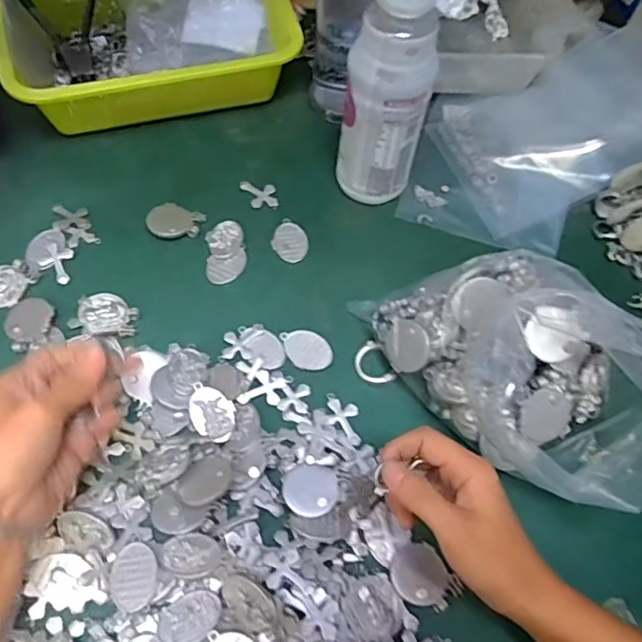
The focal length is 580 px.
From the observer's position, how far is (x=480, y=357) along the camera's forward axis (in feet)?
1.376

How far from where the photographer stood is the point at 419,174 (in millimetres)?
569

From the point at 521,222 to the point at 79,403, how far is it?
418 millimetres

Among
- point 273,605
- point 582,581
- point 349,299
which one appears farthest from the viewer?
point 349,299

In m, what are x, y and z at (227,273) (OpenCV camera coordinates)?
(-0.082, -0.039, 0.503)

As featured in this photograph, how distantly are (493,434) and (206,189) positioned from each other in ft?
1.086

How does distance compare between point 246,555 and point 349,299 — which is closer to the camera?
point 246,555

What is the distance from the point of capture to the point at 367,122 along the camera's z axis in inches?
18.57

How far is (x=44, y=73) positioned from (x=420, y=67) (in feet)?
1.241

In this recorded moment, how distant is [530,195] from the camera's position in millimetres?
550

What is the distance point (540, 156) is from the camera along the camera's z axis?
562 mm

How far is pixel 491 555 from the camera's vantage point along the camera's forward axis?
308 millimetres

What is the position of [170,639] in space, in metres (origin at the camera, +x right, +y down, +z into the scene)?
(-0.093, 0.196, 0.345)

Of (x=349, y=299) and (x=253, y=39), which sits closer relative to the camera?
(x=349, y=299)

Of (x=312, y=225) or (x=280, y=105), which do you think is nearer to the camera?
(x=312, y=225)

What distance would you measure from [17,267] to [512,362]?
403 millimetres

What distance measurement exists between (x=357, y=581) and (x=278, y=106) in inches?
17.83

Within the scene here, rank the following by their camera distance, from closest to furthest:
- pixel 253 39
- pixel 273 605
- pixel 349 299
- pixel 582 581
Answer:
1. pixel 273 605
2. pixel 582 581
3. pixel 349 299
4. pixel 253 39

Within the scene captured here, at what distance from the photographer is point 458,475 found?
330 millimetres

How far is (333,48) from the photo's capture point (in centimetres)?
53.7

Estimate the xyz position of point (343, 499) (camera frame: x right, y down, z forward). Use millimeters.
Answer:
(15, 126, 402)

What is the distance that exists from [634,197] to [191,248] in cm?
42.9

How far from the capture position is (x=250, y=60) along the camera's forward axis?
1.870 ft
